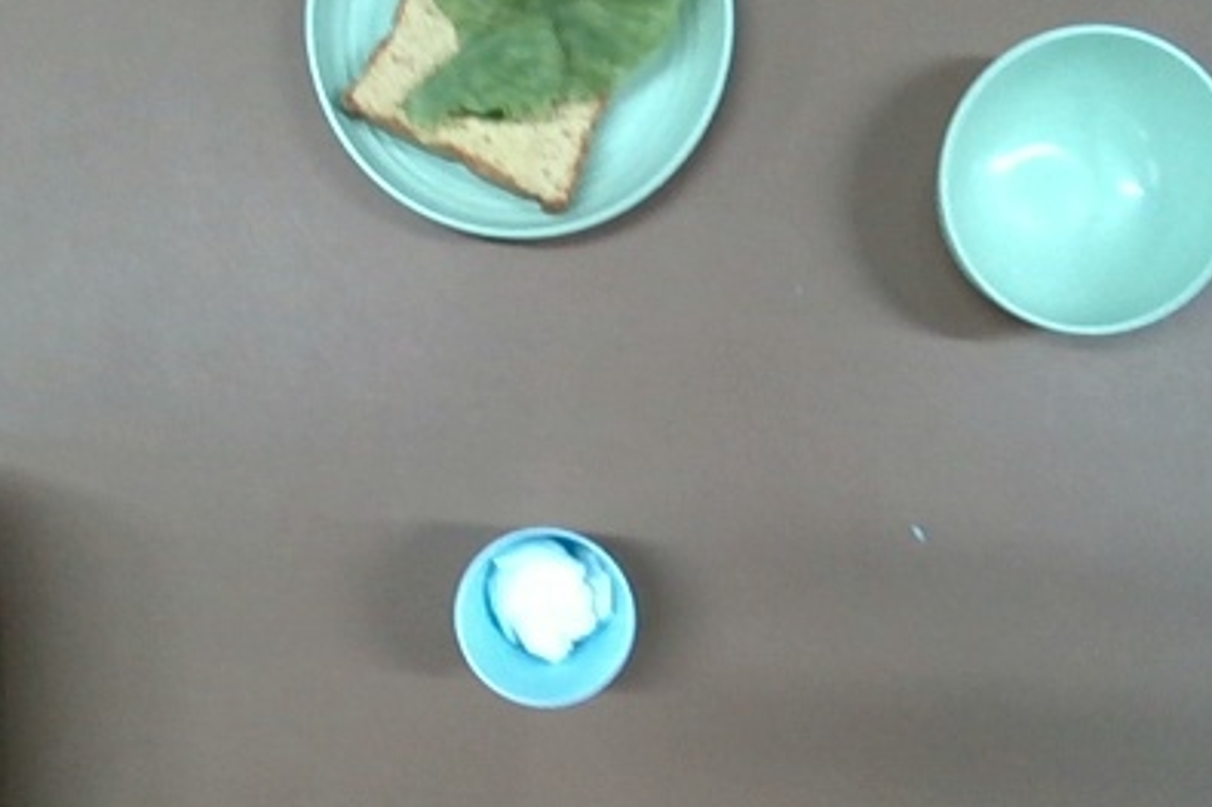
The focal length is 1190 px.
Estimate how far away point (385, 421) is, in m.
0.588
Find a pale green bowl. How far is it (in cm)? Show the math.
Position in the image: (1096, 161)
Edges: (1093, 26), (1093, 332)
Apparent size = 332 − 26 = 306 px
Actual size ≈ 13.6 cm
Distance = focal length × actual size ÷ apparent size = 1190 × 13.6 ÷ 306 = 52.9 cm
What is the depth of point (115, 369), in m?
0.588
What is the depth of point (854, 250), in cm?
57.7
